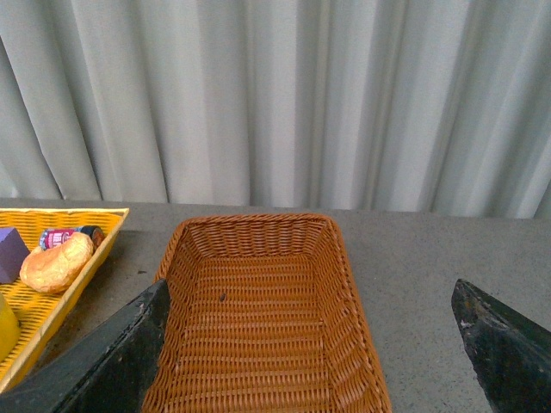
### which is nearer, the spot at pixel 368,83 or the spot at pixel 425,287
spot at pixel 425,287

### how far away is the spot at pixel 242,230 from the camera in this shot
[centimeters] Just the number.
53.5

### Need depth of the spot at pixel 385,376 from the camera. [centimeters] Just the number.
37.2

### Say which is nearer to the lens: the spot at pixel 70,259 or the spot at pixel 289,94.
spot at pixel 70,259

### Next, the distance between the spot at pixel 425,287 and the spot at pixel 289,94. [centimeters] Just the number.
37.5

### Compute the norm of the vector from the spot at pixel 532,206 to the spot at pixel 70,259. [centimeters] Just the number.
79.0

